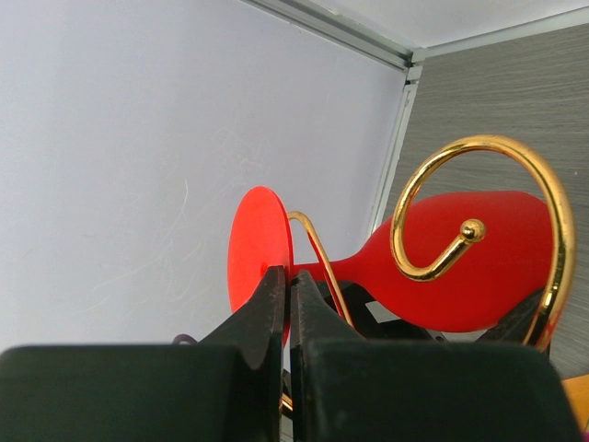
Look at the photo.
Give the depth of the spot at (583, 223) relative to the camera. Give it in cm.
Approx. 38.1 centimetres.
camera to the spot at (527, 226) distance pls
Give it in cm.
Approx. 21.7 centimetres.
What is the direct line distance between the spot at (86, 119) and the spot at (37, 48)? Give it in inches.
Approx. 3.7 inches.
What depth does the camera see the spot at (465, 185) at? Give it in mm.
Approx. 513 millimetres.
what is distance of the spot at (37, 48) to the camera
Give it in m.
Approx. 0.480 metres.
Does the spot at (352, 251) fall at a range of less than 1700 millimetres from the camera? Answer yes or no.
Yes.
